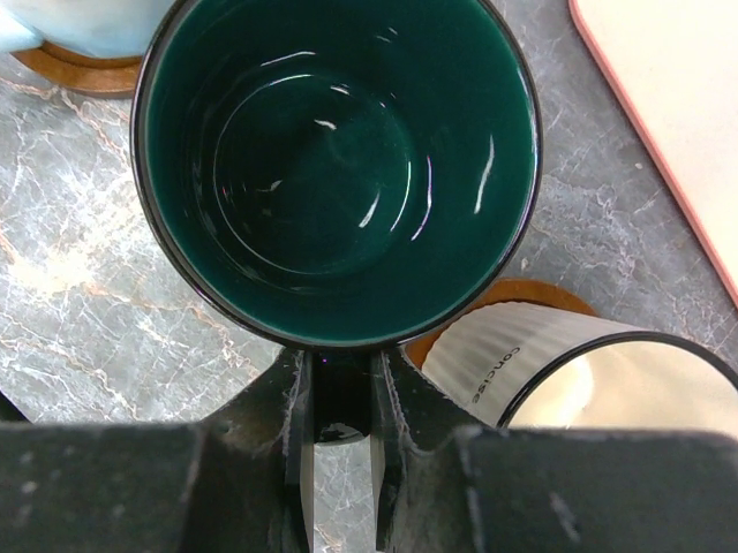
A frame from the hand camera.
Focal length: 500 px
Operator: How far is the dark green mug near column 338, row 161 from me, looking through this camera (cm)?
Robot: 15.5
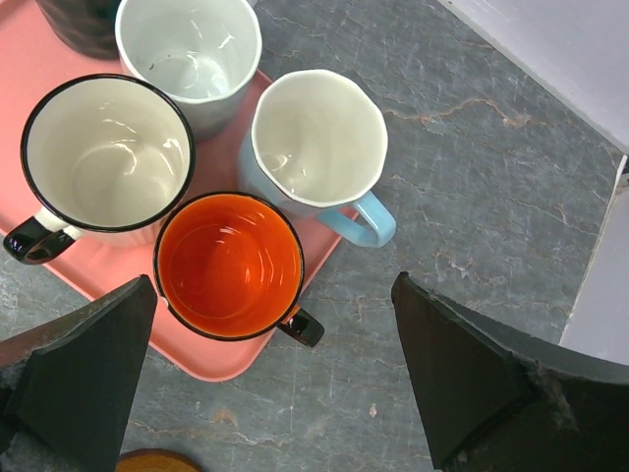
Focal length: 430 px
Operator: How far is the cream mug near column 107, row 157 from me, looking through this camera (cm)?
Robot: 30.5
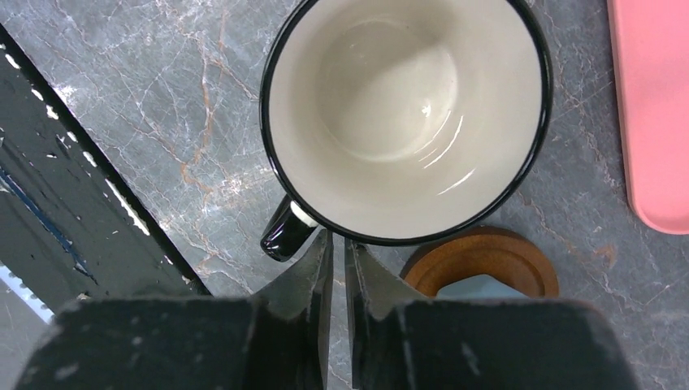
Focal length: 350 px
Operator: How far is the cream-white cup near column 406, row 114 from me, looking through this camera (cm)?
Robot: 18.4
